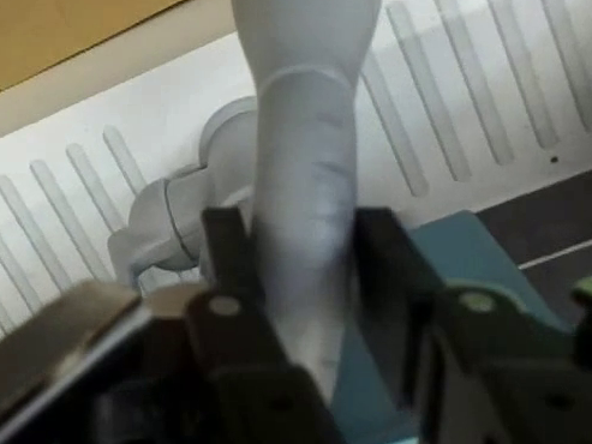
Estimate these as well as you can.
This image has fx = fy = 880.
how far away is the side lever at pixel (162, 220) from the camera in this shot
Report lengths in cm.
~33.4 cm
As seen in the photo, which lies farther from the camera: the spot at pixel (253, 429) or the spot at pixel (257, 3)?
The spot at pixel (257, 3)
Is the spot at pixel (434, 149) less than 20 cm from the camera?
No
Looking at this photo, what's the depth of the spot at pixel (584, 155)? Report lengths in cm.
~38.6 cm
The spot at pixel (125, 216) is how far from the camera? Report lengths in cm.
~39.7 cm
